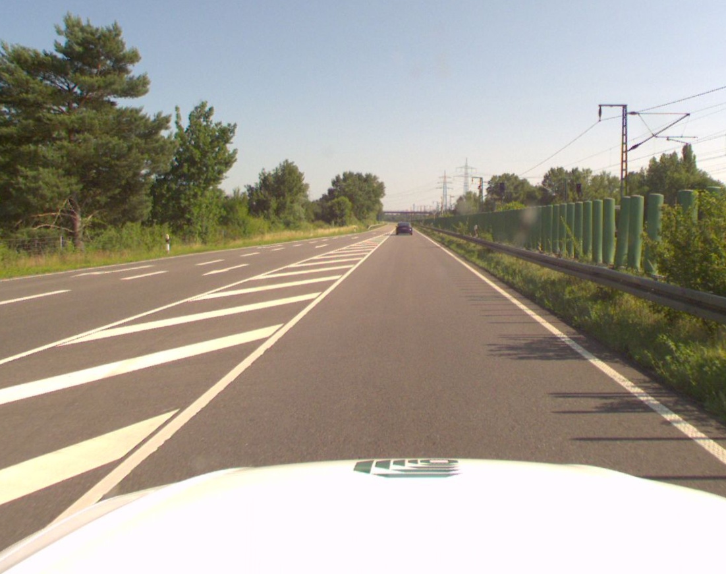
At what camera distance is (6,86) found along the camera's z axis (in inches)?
1165

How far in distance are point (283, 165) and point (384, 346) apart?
59.5 m

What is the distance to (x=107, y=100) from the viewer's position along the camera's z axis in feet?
108

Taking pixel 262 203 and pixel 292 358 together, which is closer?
pixel 292 358

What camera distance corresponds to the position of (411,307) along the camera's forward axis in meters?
11.3

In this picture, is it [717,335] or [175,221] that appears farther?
[175,221]

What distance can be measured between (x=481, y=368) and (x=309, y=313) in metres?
4.68

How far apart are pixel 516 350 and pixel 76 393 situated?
15.2 ft

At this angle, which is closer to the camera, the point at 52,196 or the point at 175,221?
the point at 52,196

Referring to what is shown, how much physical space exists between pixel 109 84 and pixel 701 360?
29.5 meters

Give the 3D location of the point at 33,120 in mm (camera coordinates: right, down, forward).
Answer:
(-15197, -7694, 29914)

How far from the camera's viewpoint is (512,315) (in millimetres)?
10199

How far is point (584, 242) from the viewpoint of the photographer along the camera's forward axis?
12879 mm

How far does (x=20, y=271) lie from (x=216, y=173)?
69.8 ft

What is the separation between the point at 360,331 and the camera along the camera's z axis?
9.04 metres

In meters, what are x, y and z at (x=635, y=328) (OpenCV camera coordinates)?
(3.47, 0.50, 7.98)

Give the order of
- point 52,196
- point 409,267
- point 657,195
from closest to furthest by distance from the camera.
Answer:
point 657,195 → point 409,267 → point 52,196

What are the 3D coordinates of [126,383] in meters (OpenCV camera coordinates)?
(-2.23, 0.89, 6.40)

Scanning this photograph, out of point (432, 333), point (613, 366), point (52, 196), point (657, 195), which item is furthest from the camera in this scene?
point (52, 196)

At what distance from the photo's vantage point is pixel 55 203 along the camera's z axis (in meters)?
29.7

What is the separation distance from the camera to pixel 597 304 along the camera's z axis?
1048 centimetres

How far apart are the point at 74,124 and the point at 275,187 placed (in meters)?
36.0

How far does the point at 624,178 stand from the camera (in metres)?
35.4
